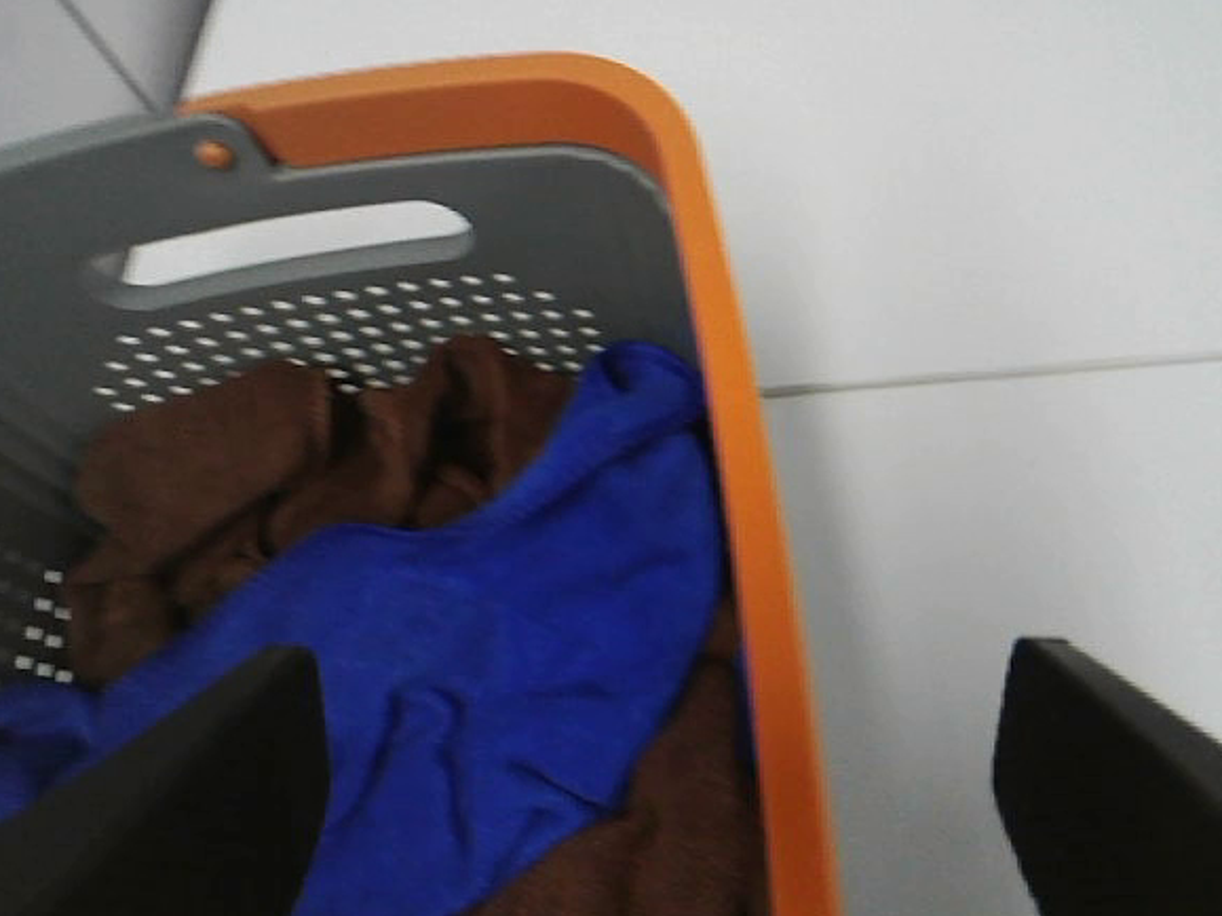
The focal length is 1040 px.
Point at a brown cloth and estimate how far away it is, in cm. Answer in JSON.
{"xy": [220, 478], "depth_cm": 34.6}
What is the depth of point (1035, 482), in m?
0.387
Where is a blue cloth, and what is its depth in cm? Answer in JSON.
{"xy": [505, 649], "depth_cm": 33.8}
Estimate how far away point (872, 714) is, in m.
0.361
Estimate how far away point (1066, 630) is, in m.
0.362
